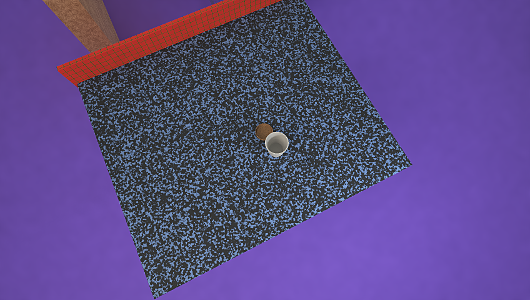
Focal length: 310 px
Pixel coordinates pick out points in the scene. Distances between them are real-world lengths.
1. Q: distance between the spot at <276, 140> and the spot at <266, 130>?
~6.1cm
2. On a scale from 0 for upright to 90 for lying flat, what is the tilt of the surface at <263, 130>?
~89°
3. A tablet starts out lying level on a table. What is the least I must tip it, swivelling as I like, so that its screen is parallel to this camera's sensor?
~17°
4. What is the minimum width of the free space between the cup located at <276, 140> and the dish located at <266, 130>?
~1.3cm
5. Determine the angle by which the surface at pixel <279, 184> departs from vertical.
~90°
